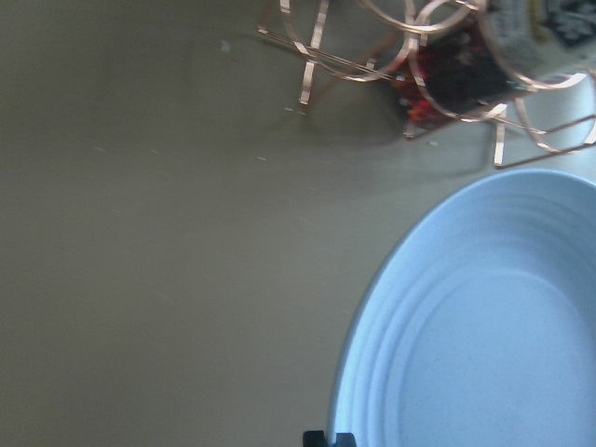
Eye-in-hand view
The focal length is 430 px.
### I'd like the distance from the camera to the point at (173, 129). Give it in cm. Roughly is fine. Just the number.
27

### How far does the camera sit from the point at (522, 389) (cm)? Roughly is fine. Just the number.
20

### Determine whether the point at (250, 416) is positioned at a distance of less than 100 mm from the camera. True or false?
false

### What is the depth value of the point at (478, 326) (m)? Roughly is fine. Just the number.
0.20

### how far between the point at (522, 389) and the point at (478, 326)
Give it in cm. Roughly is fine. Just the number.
4

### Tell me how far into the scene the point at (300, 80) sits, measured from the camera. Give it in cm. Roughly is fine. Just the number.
30

